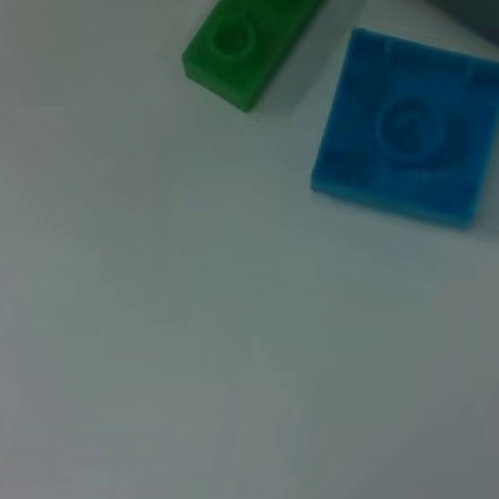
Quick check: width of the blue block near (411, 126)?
Roughly 3.2 cm
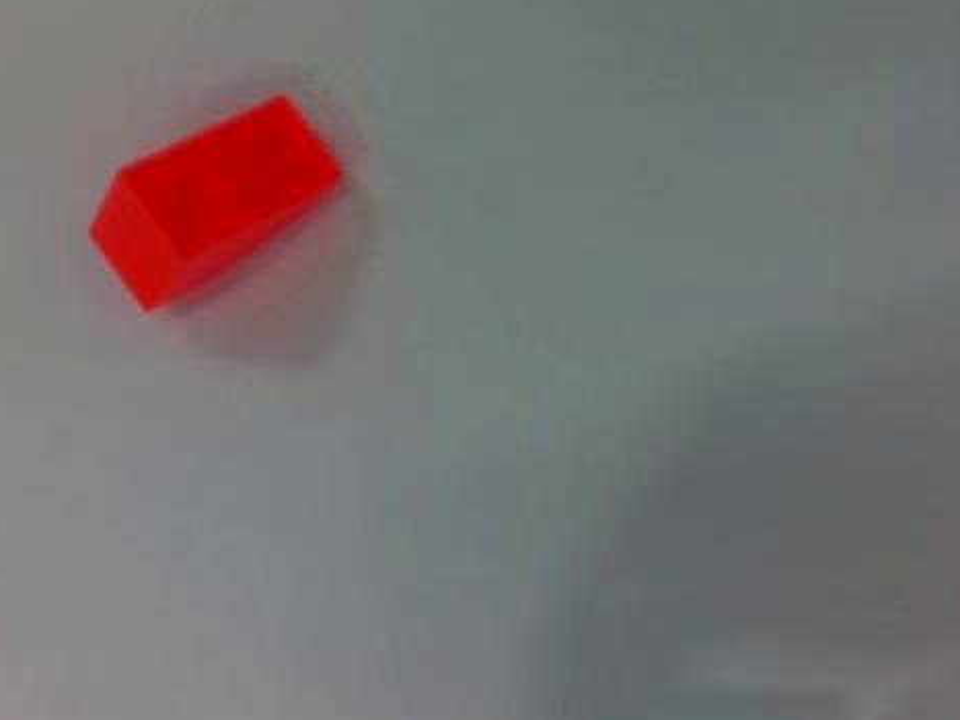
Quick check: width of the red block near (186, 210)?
Roughly 1.8 cm
